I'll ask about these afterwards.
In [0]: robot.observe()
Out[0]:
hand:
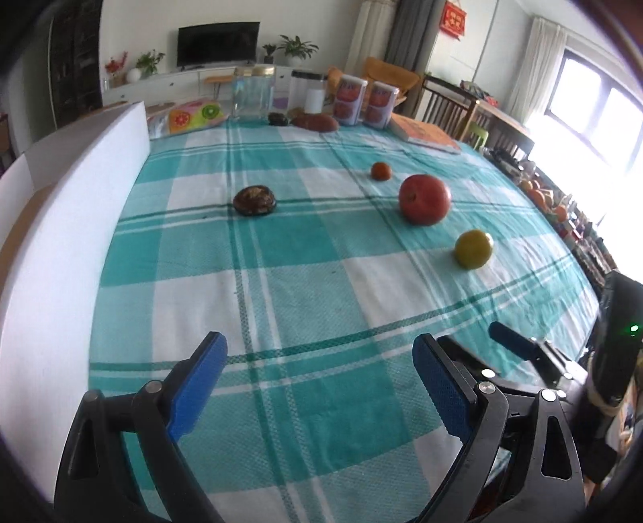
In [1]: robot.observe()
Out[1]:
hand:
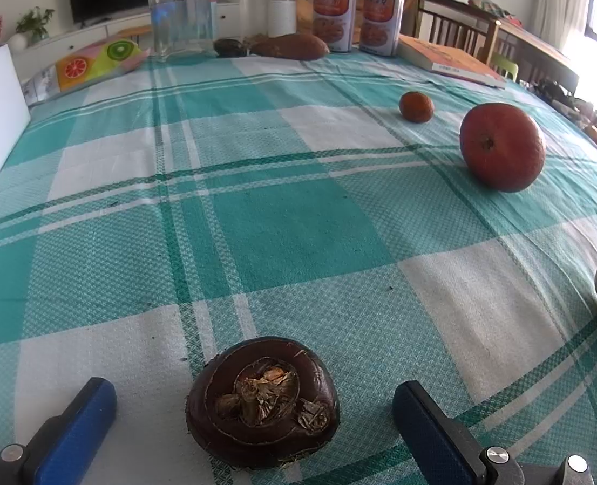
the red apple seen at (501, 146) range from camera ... 19.2 cm.
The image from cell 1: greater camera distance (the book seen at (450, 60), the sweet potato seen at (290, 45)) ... The book.
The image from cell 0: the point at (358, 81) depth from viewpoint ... 43.1 cm.
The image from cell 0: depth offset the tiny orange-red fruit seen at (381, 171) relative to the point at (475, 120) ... -176.2 cm.
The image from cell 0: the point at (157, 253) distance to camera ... 20.8 cm.
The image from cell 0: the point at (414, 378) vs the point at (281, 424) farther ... The point at (414, 378).
